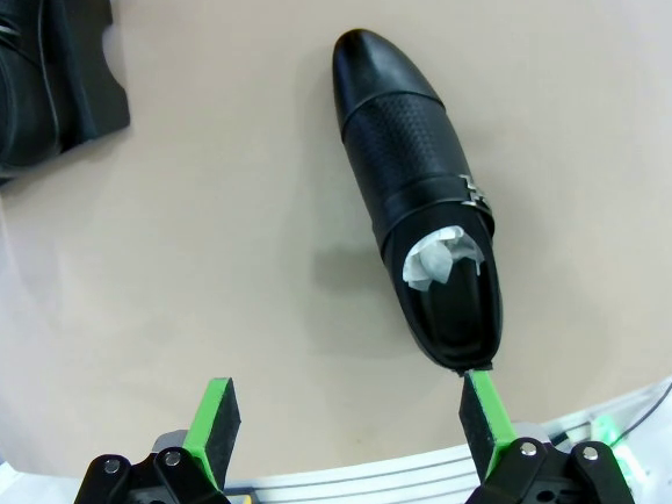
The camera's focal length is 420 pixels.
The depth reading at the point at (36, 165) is 27.8 centimetres.
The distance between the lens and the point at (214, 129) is 35.5 centimetres.
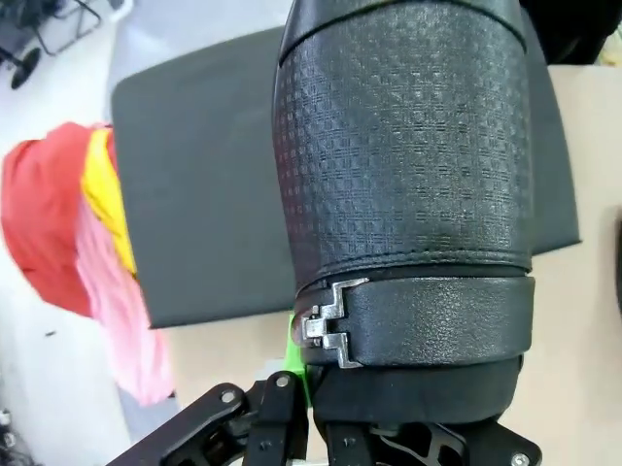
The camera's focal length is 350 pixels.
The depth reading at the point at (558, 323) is 32.1 centimetres.
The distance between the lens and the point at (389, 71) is 7.3 centimetres.
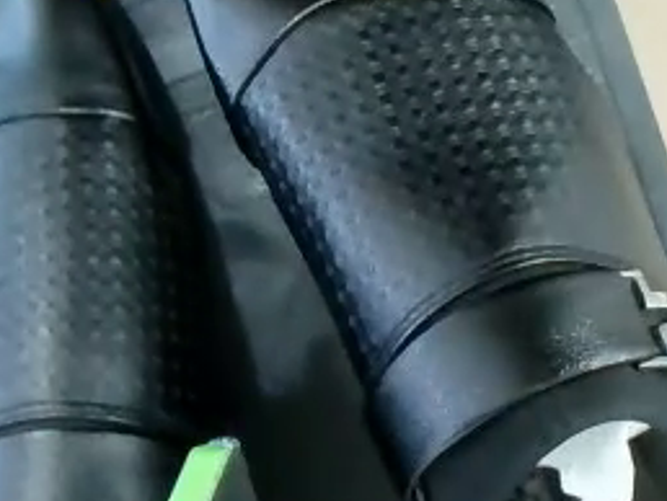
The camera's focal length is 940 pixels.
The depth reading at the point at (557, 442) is 16.6 centimetres.
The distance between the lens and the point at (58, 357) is 20.3 centimetres.
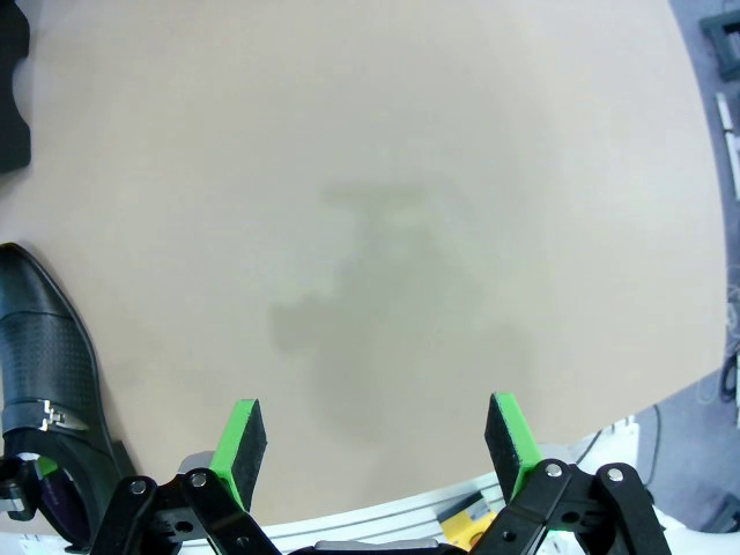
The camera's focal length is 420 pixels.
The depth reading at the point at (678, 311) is 38.9 centimetres.
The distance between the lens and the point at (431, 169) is 33.4 centimetres.
